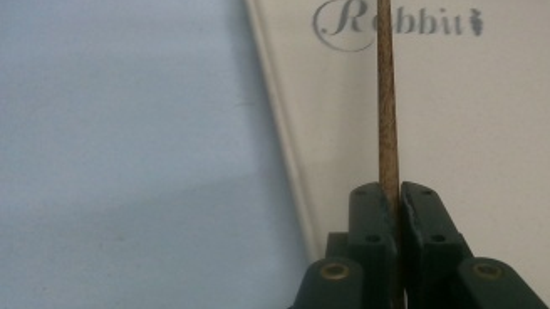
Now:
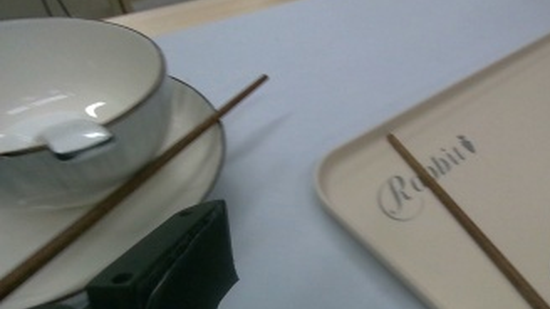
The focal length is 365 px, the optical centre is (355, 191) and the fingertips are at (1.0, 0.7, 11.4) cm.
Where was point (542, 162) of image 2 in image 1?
[549, 92]
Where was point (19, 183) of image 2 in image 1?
out of view
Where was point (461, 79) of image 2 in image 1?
out of view
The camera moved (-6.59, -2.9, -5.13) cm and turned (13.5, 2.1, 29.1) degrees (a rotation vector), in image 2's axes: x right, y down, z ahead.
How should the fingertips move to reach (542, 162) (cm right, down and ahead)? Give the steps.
Same point in image 1: (549, 92)
Lens distortion: small
Corrected for the turn = (549, 92) rotated by (-13.5, -2.1, -29.1) degrees = (475, 106)
Shift in x = 475 − 542 = -67 px
Pixels from centre = 475 − 355 = 120 px
Depth = (focal length × move right − pixels from centre × move ahead) ÷ shift = (365 × (-6.59) − 120 × (-5.13)) ÷ (-67) = (-2405.35 − (-615.6)) ÷ (-67) = -1789.75 ÷ (-67) = 26.7 cm
Right of the camera = (x − centre x) × depth ÷ focal length = (542 − 355) × 26.7 ÷ 365 = 13.7 cm
Down from the camera = (y − centre y) × depth ÷ focal length = (162 − 191) × 26.7 ÷ 365 = -2.1 cm
Offset = (right, down, depth) − fingertips = (13.7, -2.1, 26.7) − (1.0, 0.7, 11.4) = (12.7, -2.8, 15.3) cm
Would closing now pinch that exact spot? no
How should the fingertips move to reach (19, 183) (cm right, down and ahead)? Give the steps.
Same point in image 1: out of view, so can't triangulate
Estimated depth ≈ 14.2 cm
Right of the camera = (x − centre x) × depth ÷ focal length = (19 − 355) × 14.2 ÷ 365 = -13.1 cm
Down from the camera = (y − centre y) × depth ÷ focal length = (183 − 191) × 14.2 ÷ 365 = -0.3 cm
Offset = (right, down, depth) − fingertips = (-13.1, -0.3, 14.2) − (1.0, 0.7, 11.4) = (-14.1, -1.0, 2.8) cm
Would closing now pinch that exact spot? no
